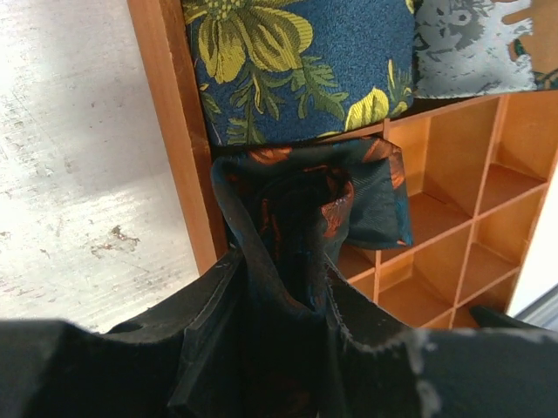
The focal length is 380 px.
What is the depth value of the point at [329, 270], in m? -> Around 0.114 metres.
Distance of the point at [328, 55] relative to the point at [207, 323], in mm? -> Around 70 millimetres.
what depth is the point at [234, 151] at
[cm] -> Around 13.3 centimetres.
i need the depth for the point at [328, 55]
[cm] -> Around 9.5 centimetres.
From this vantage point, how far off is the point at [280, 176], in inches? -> Around 5.6 inches.
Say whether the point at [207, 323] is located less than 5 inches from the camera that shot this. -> Yes.
